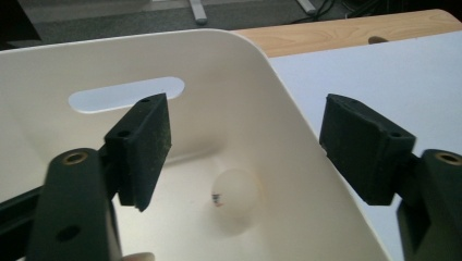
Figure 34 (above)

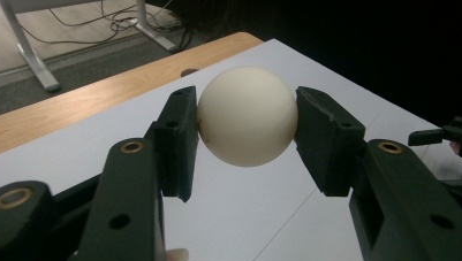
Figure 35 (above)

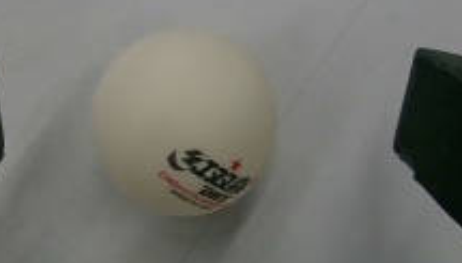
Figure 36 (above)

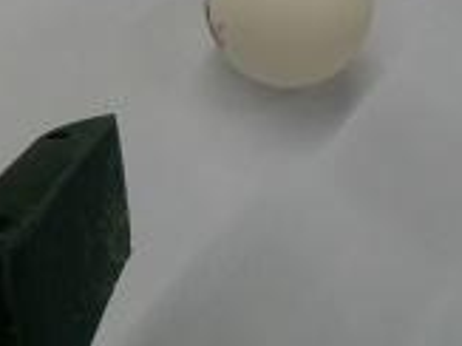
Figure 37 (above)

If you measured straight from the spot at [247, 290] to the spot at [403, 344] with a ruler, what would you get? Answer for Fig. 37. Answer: 3.6cm.
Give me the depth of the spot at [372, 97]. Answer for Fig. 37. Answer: 16.0cm.
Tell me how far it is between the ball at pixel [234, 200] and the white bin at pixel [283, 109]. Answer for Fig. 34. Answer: 13.2cm.
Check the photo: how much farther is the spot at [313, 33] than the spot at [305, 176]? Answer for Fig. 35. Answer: 95.5cm.
